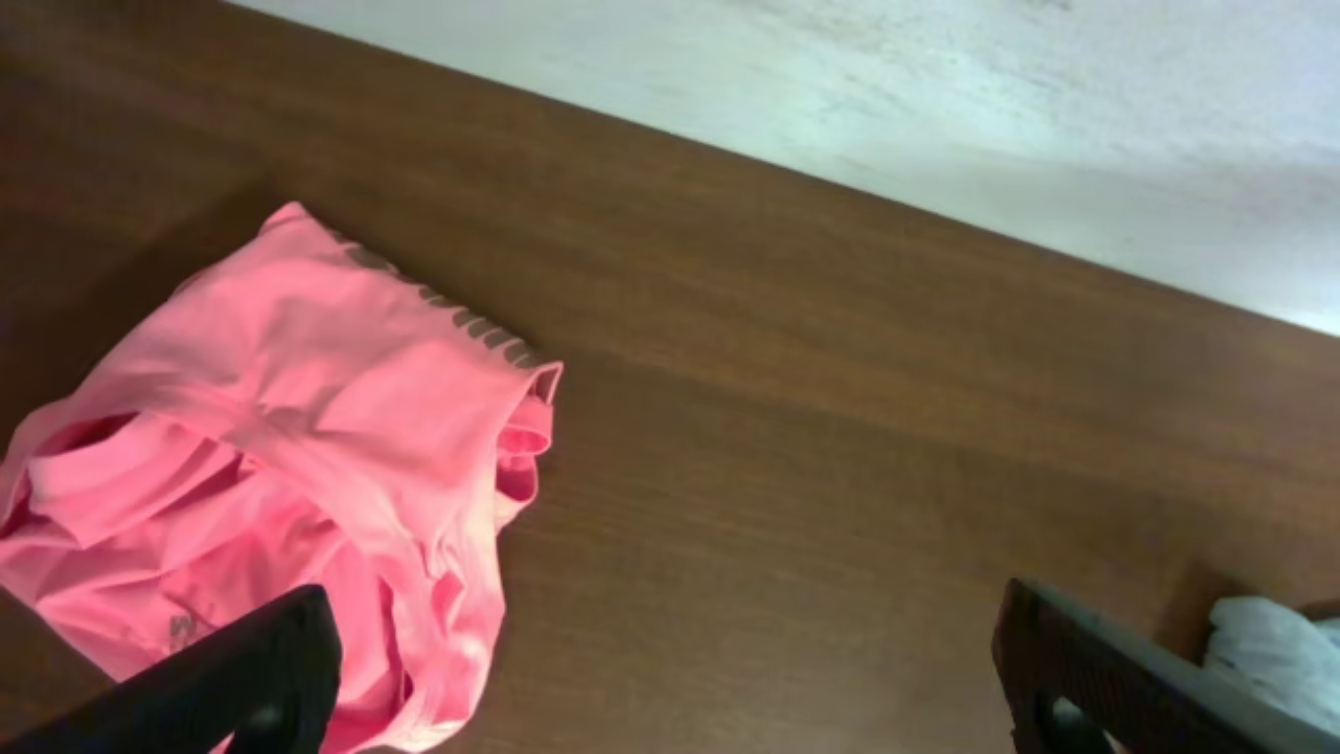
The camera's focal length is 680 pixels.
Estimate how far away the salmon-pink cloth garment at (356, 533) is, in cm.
30.6
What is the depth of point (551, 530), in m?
0.363
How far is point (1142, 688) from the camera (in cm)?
6.7
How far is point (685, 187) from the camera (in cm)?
41.7
